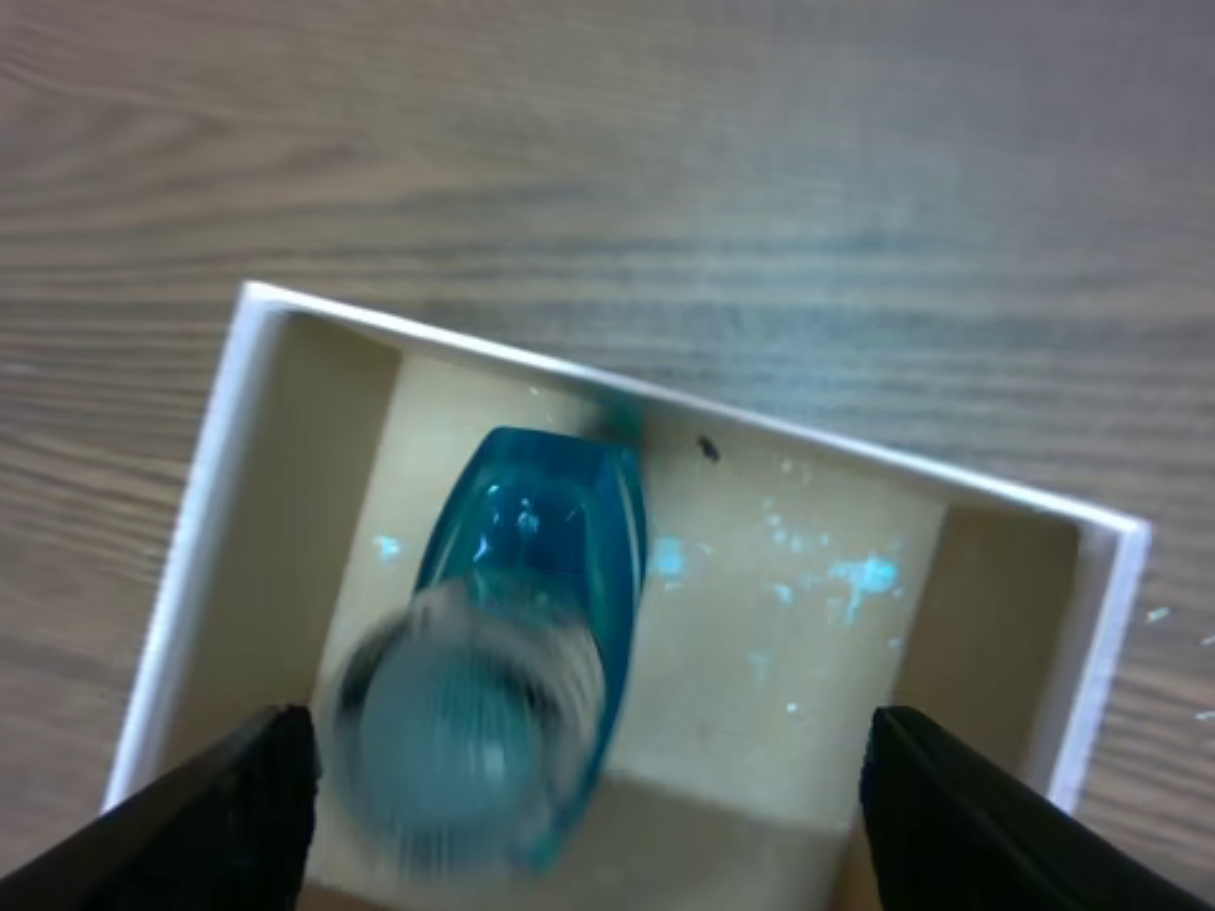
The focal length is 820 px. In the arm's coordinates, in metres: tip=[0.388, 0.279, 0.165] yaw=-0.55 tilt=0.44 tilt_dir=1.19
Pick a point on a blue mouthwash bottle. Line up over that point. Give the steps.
Blue mouthwash bottle: pixel (469, 717)
Spot straight below the gripper: (620, 563)
Offset right in the image ≈ -0.021 m
Offset up in the image ≈ -0.008 m
Image right, in the arm's axes = (cos(yaw), sin(yaw)) = (cos(-0.55), sin(-0.55)) = (0.853, -0.523)
Image up, in the arm's axes = (-sin(yaw), cos(yaw)) = (0.523, 0.853)
Move = offset right * image right + offset up * image up = -0.021 * (0.853, -0.523) + (-0.008) * (0.523, 0.853) = (-0.022, 0.004) m
Target = tip + move = (0.388, 0.279) + (-0.022, 0.004) = (0.366, 0.283) m
Distance to move = sqrt((-0.022)^2 + 0.004^2) = 0.022 m
Lined up already (within 0.02 m)? 0.022 >= 0.02, so no
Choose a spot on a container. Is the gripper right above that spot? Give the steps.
Container: pixel (874, 578)
Spot straight below the gripper: (620, 563)
Offset right in the image ≈ 0.080 m
Offset up in the image ≈ -0.002 m
Image right, in the arm's axes = (cos(yaw), sin(yaw)) = (cos(-0.55), sin(-0.55)) = (0.853, -0.523)
Image up, in the arm's axes = (-sin(yaw), cos(yaw)) = (0.523, 0.853)
Move = offset right * image right + offset up * image up = 0.080 * (0.853, -0.523) + (-0.002) * (0.523, 0.853) = (0.067, -0.044) m
Target = tip + move = (0.388, 0.279) + (0.067, -0.044) = (0.455, 0.235) m
Distance to move = sqrt(0.067^2 + (-0.044)^2) = 0.080 m
Lined up (within 0.02 m)? 0.080 >= 0.02, so no
